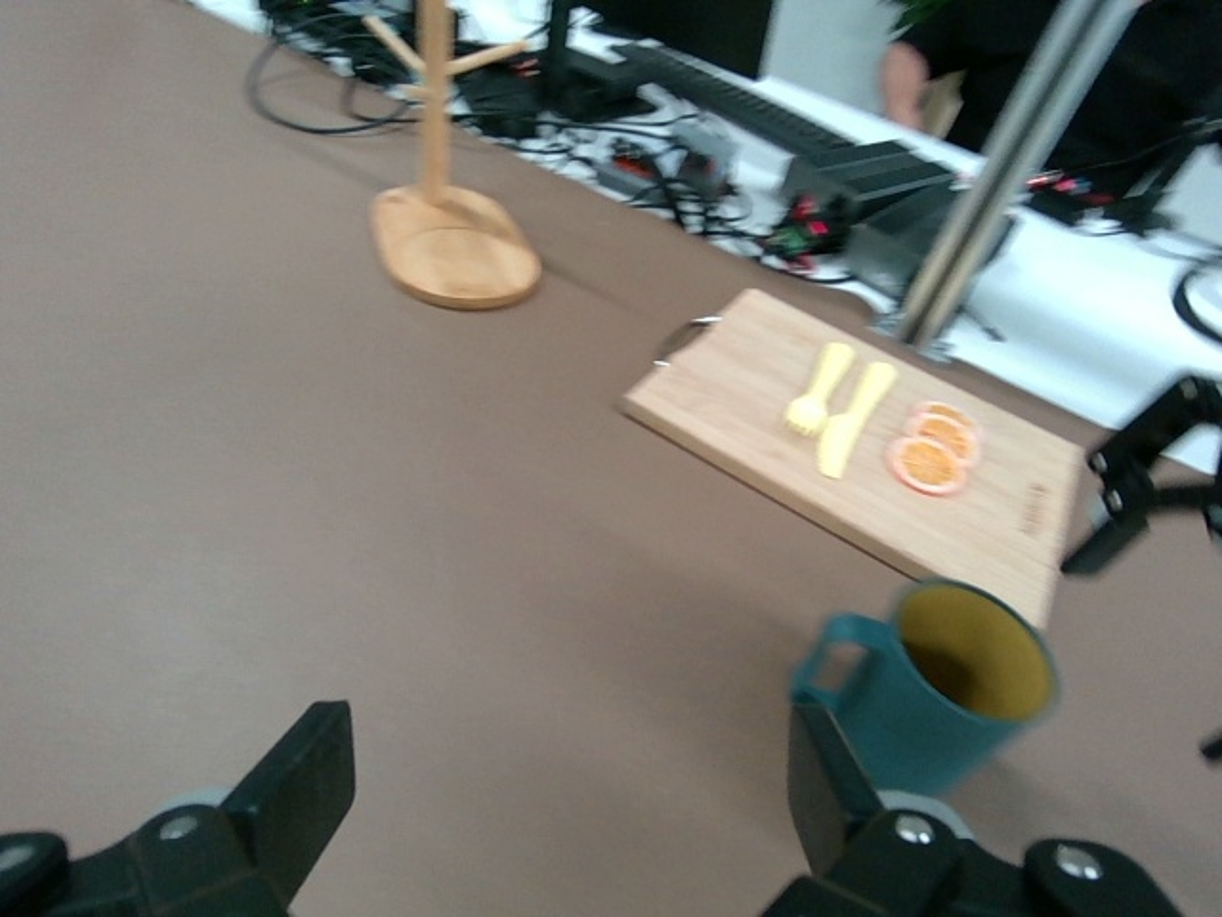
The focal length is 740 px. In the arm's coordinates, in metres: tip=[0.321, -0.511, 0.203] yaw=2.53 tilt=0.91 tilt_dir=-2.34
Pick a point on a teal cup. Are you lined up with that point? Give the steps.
Teal cup: pixel (951, 677)
Spot straight below the gripper: below the picture
Gap right in the picture ≈ 0.233 m
Gap up in the picture ≈ 0.139 m
Picture right, in the arm's axes = (cos(yaw), sin(yaw)) = (cos(2.53), sin(2.53)) = (-0.819, 0.574)
Picture up, in the arm's axes = (-sin(yaw), cos(yaw)) = (-0.574, -0.819)
Move = gap right * picture right + gap up * picture up = 0.233 * (-0.819, 0.574) + 0.139 * (-0.574, -0.819) = (-0.271, 0.020) m
Goal = tip + move = (0.321, -0.511) + (-0.271, 0.020) = (0.050, -0.491) m
Length of the move = sqrt((-0.271)^2 + 0.020^2) = 0.272 m
Lined up (within 0.02 m)? 0.272 >= 0.02, so no
